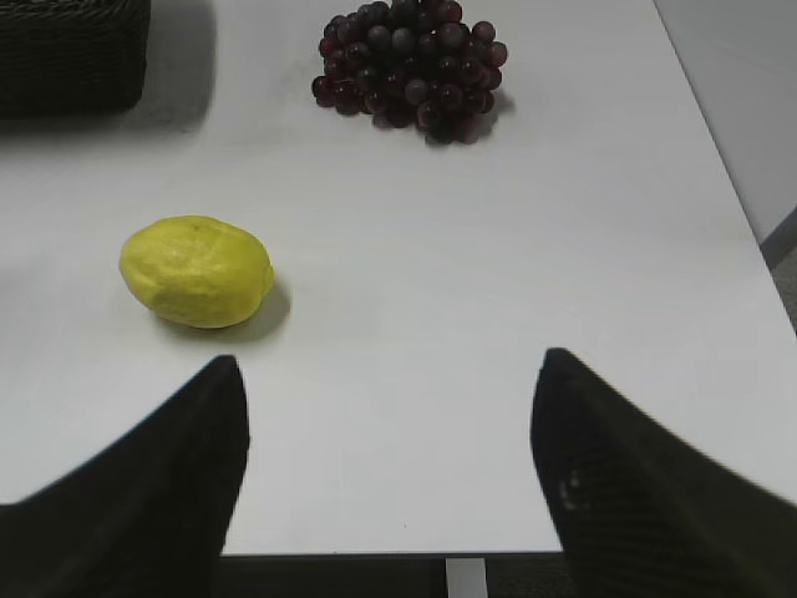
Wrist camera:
> Check whether the grape at [486, 36] sits less than 0.6 m away from the jaw tips.
yes
